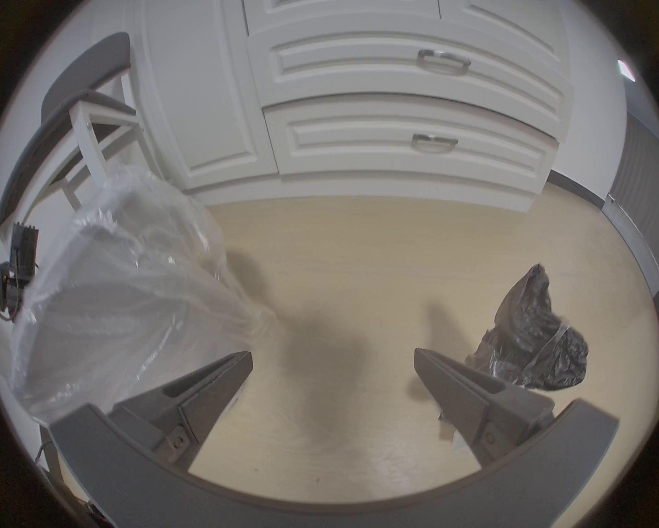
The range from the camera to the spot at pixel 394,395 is 7 inches.
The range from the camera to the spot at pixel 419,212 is 16 inches.
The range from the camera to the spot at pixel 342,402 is 7 inches.
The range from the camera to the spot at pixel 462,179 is 15 inches.
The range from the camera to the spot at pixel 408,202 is 17 inches.
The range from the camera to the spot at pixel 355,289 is 11 inches.
